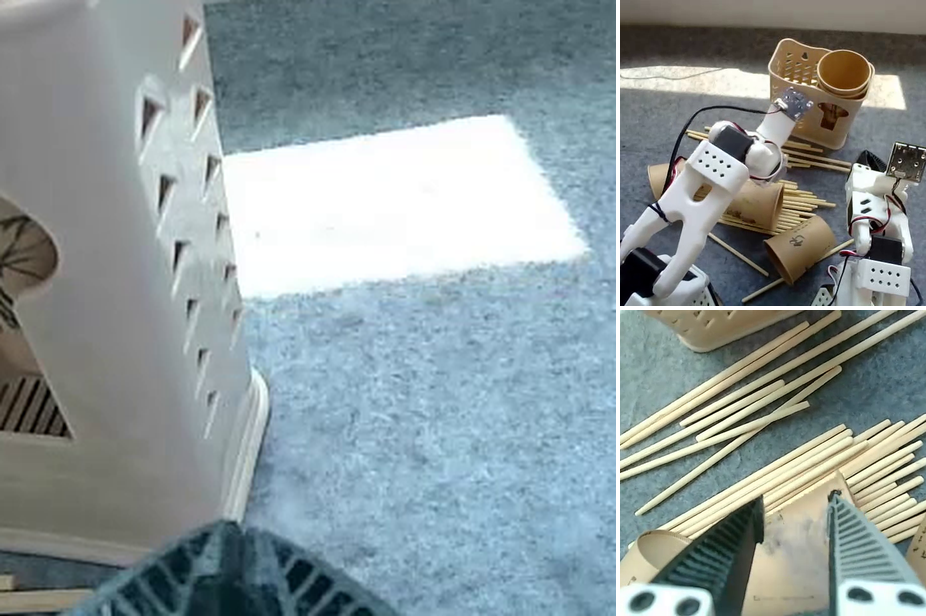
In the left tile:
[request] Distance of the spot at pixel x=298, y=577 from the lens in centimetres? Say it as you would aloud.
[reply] eleven centimetres
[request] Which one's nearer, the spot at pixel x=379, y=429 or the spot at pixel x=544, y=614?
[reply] the spot at pixel x=544, y=614
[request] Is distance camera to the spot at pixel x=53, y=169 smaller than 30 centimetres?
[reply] yes
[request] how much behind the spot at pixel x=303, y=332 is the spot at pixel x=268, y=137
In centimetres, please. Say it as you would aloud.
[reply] seven centimetres
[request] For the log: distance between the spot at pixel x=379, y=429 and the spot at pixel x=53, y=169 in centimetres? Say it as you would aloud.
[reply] fifteen centimetres
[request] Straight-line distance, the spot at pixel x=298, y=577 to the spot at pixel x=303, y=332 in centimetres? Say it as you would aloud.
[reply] eighteen centimetres
